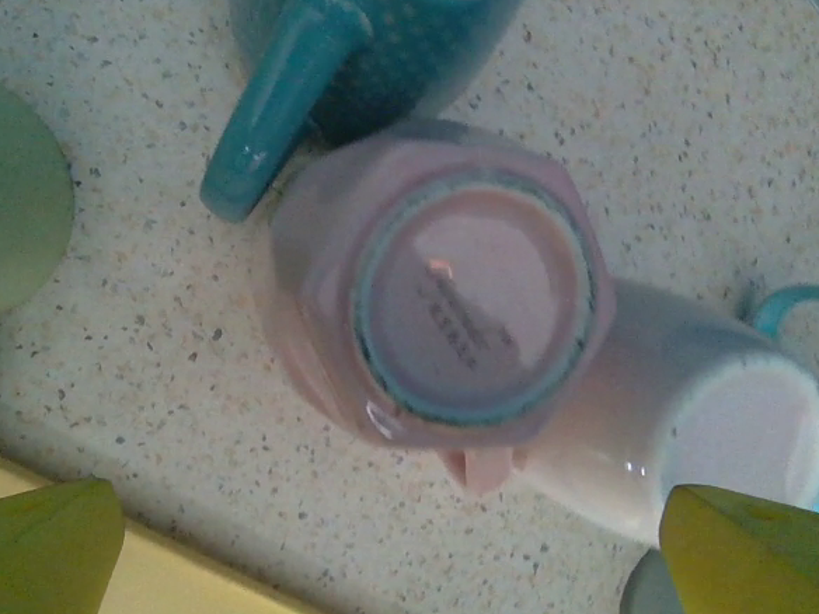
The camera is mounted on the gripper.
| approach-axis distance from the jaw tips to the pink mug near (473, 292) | 0.021 meters |
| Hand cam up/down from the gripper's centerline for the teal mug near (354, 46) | up |
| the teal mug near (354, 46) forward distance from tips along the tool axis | 0.059 meters |
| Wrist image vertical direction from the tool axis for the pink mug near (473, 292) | up |
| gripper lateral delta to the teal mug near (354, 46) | 0.008 meters to the left |
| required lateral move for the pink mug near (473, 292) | right |
